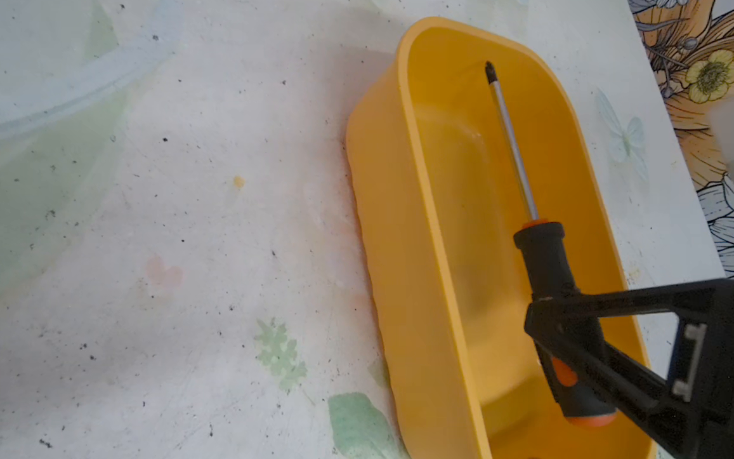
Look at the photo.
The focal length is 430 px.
Tell me the distance from the viewpoint to the surface at (429, 272). In millimetres, please. Number only.
199
Looking at this photo, what's the depth of the surface at (665, 269)? In millimetres, please. Number only.
516
Depth to the surface at (228, 67), please. In millimetres, please. Number only.
232
How far from the camera would you say the surface at (706, 149) is? In millimetres, please. Number only.
697
How far apart, point to point, are the surface at (706, 149) and the surface at (164, 305)? In millimetres, please. Number only.
786
Distance of the surface at (164, 305) from the lens? In millimetres, please. Number only.
178
Would the surface at (393, 193) be farther from the viewpoint than the surface at (541, 27)? Reply YES or NO.
NO
How far does the surface at (228, 67) sit from the surface at (393, 193)? In millimetres, please. Number only.
112
